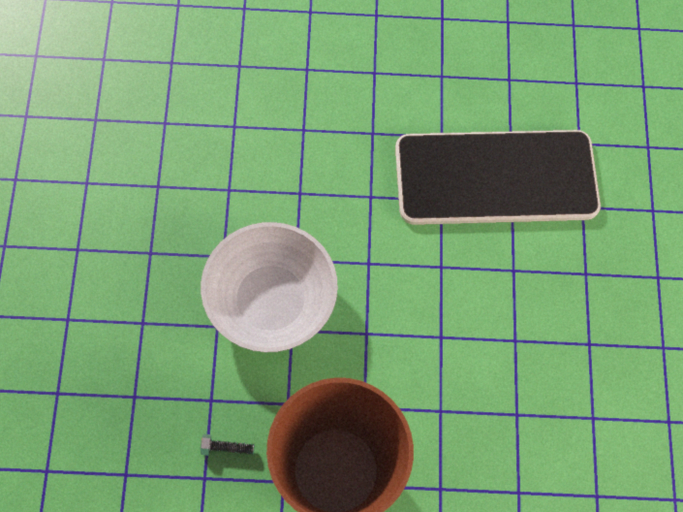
| real distance pixel column 294, row 279 to the bowl seen at column 268, row 287 | 0.020 meters |
| range to the bowl seen at column 268, row 287 | 0.717 meters |
| depth of pixel column 141, row 30 | 0.794 meters |
| sensor-to-phone seen at column 496, row 176 distance | 0.750 meters |
| farther from lens, the cup seen at column 340, row 451 or pixel column 605, row 63 | pixel column 605, row 63 |
